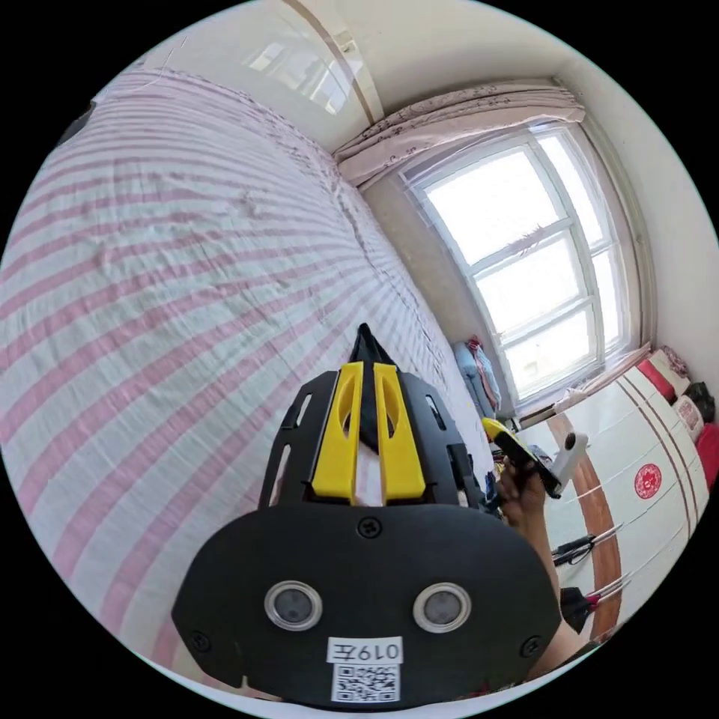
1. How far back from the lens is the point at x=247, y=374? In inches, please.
About 7.0 inches.
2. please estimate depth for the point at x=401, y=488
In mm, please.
About 62 millimeters.
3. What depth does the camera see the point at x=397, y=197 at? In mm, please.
About 1377 millimeters.
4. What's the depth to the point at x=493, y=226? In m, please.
About 1.441 meters.
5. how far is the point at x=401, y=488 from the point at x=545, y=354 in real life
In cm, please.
About 282.6 centimeters.
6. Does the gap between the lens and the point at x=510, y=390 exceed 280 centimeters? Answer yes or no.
No.
